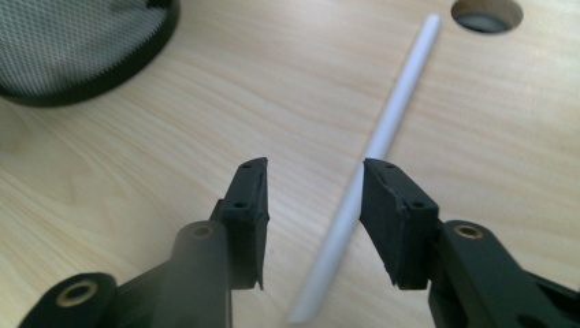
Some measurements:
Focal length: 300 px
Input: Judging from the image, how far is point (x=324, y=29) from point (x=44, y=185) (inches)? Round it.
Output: 10 inches
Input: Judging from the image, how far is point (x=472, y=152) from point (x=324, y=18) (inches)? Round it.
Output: 6 inches
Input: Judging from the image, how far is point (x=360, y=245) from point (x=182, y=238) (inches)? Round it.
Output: 5 inches
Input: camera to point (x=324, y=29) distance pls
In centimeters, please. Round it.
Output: 25 centimeters
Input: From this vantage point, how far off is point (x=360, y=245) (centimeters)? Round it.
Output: 16 centimeters
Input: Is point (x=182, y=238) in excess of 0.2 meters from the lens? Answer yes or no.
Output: no
